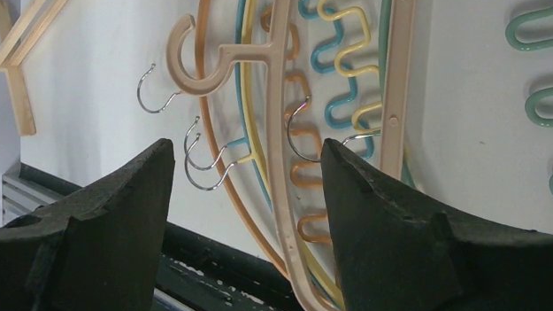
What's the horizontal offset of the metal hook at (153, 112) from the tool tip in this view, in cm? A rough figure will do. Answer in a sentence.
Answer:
The TCP must translate sideways to align with the metal hook at (153, 112), by 11 centimeters left.
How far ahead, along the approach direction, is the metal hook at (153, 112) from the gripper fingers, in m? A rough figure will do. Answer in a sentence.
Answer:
Looking down the gripper's axis, the fingertips are behind the metal hook at (153, 112) by 0.18 meters.
